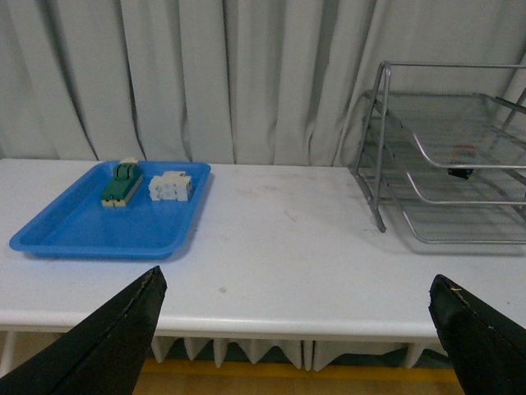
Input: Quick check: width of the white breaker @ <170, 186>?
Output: 8.2 centimetres.
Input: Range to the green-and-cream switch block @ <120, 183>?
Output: 65.7 centimetres.
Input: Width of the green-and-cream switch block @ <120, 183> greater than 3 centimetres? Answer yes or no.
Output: Yes.
